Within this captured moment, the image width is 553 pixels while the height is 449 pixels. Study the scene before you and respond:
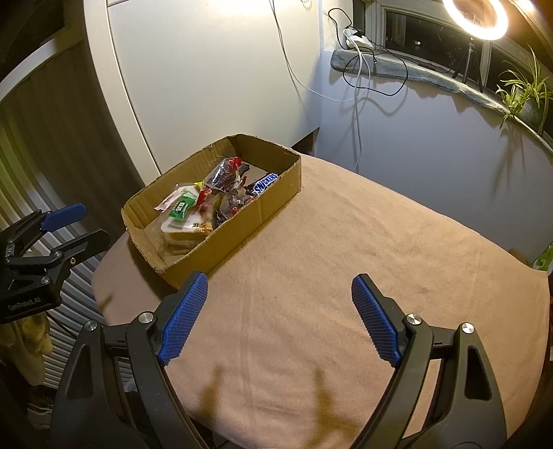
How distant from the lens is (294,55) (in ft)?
1.530

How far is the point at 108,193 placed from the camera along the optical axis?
37.2cm

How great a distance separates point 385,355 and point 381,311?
19mm

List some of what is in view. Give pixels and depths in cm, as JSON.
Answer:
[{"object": "tan cloth-covered table", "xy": [346, 242], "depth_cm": 27.0}]

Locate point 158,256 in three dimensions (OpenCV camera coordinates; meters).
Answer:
(-0.171, 0.053, 0.267)

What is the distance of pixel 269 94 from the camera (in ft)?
1.582

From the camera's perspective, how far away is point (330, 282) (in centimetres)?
23.5

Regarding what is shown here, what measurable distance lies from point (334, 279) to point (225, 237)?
135 millimetres

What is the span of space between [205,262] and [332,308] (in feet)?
0.493

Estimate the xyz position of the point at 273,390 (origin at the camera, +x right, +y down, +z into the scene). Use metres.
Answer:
(-0.004, 0.166, 0.157)

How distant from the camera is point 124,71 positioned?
197mm

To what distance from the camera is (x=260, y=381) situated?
0.539 feet

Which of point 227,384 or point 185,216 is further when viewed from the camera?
point 185,216

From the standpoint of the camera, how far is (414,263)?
0.237 meters

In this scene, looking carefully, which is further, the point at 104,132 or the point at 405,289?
the point at 104,132

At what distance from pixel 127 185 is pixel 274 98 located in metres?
0.433

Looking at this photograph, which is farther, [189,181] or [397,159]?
[397,159]

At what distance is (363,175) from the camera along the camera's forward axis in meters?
0.778
